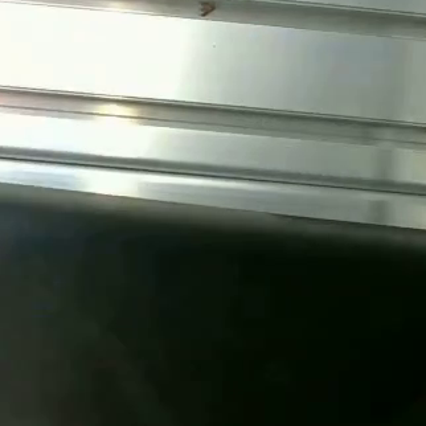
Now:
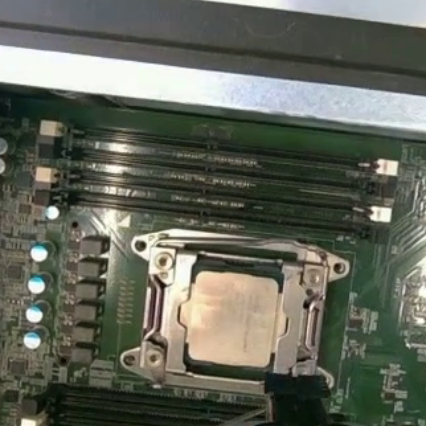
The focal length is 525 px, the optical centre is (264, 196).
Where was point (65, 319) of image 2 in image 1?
out of view
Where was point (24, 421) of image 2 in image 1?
out of view
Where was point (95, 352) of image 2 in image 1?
out of view
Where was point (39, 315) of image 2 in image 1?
out of view
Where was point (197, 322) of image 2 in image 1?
out of view
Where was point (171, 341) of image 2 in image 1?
out of view
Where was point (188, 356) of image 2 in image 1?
out of view
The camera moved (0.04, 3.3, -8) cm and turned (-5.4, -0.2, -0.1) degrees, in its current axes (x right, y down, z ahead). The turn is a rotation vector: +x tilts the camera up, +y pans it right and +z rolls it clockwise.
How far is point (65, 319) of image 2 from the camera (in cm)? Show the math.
Same point in image 1: out of view, so can't triangulate
Depth ~ 25.1 cm
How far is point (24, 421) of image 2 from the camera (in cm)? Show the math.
Same point in image 1: out of view, so can't triangulate
Depth ~ 23.6 cm
